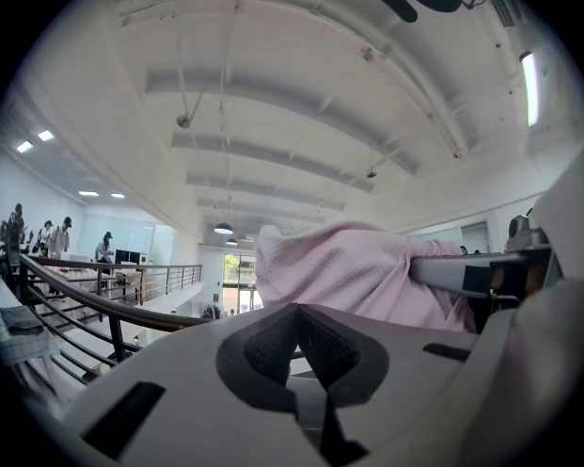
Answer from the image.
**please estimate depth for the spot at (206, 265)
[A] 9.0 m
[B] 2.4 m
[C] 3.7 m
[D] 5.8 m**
D

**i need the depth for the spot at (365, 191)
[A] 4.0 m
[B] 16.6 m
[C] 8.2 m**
A

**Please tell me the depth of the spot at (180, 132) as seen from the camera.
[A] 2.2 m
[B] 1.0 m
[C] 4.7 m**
A

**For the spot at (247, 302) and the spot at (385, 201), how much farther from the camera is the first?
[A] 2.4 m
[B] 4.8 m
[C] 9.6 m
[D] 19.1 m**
A

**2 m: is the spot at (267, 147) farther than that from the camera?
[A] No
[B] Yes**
B

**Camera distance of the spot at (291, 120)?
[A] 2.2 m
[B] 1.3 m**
A

